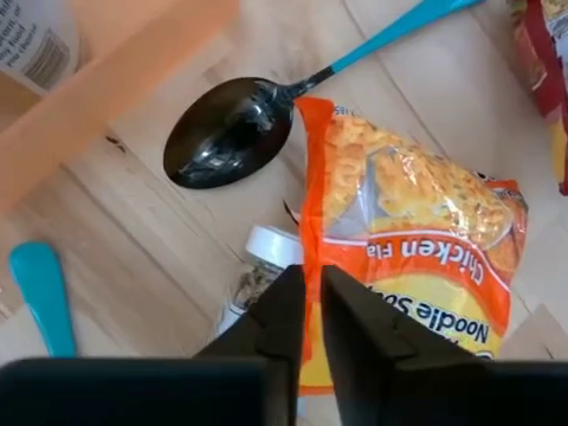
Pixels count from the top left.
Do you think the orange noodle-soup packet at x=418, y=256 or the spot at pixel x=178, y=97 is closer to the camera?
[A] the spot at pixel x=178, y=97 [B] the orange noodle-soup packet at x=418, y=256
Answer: [B]
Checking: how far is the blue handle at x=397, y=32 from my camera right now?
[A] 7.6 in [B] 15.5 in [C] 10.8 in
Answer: [A]
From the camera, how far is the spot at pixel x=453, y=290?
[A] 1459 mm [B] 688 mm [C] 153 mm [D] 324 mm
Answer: [C]
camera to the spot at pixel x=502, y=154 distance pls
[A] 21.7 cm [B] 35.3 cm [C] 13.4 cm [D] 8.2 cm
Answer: [A]
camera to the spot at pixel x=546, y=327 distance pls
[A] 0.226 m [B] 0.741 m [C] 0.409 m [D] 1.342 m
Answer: [A]
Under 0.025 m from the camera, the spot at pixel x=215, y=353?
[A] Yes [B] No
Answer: [B]
